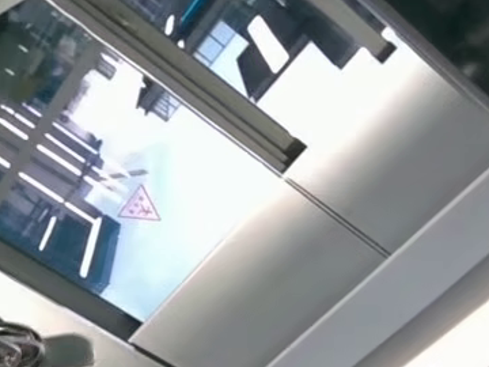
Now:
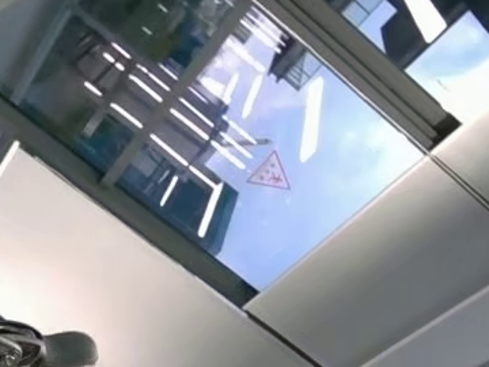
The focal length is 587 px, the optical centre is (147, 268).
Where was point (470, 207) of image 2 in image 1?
[324, 221]
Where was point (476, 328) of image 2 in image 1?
[343, 333]
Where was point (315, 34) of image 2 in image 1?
[166, 72]
